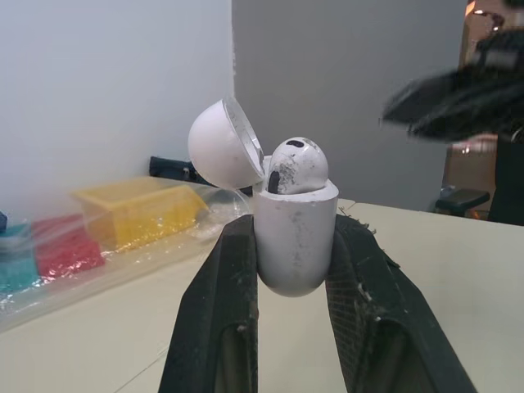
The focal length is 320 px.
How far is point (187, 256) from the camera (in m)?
0.456
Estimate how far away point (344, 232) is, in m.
0.079
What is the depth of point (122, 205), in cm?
47.3
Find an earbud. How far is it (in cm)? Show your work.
Position in the image: (299, 171)
Endpoints: (269, 166), (327, 166)
Size in pixels = 327 − 269 = 58 px
Physical size ≈ 1.4 cm
Distance from the camera = focal length × physical size ÷ size in pixels = 320 × 1.4 ÷ 58 = 7.7 cm
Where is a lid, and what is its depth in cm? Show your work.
Position in the image: (226, 155)
Endpoints: (205, 111), (243, 187)
Size in pixels = √((243 − 205)² + (187 − 111)²) = 85 px
Physical size ≈ 2.1 cm
Distance from the camera = focal length × physical size ÷ size in pixels = 320 × 2.1 ÷ 85 = 7.9 cm
